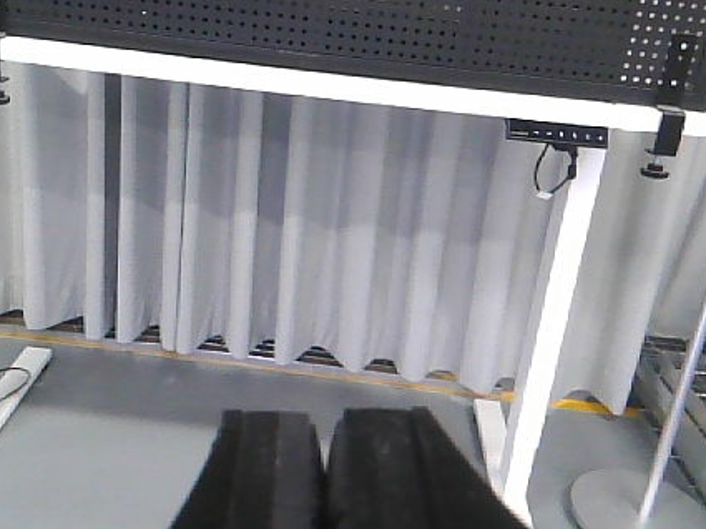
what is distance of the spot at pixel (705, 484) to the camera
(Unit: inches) 65.8in
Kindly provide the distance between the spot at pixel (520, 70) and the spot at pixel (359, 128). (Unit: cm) 76.5cm
